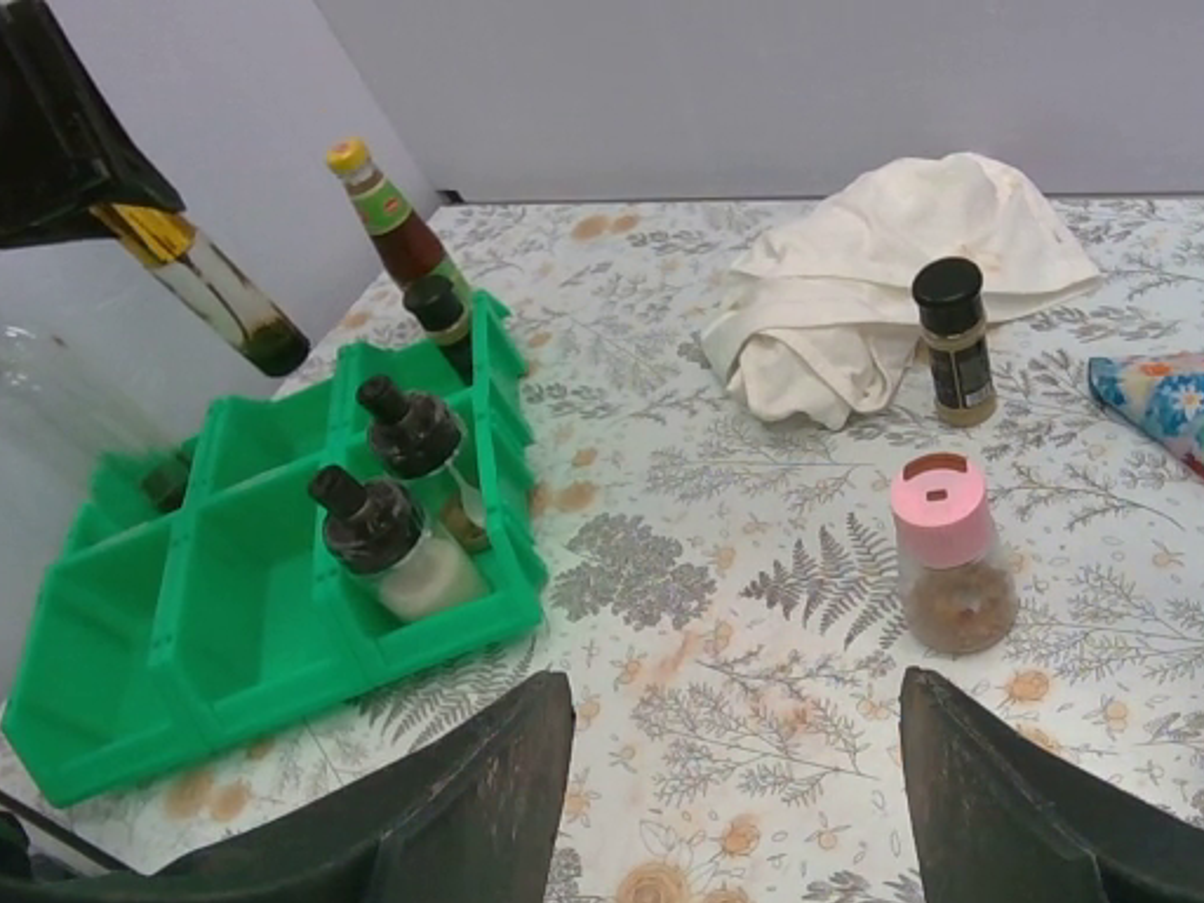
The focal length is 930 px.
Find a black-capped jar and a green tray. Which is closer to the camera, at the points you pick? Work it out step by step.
Black-capped jar: at (946, 288), depth ≈ 53.2 cm
Green tray: at (194, 629), depth ≈ 62.3 cm
Compare the depths: 53.2 < 62.3
Answer: black-capped jar
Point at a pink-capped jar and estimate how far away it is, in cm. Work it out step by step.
Pixel: (958, 589)
Edge pixels: (899, 566), (997, 541)
Size in the image = √((997 − 899)² + (566 − 541)²) = 101 px
Real size ≈ 5.0 cm
Distance = focal length × real size ÷ size in the image = 930 × 5.0 ÷ 101 = 46.0 cm
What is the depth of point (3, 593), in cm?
76.4
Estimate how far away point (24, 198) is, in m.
0.482
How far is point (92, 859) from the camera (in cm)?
61.6
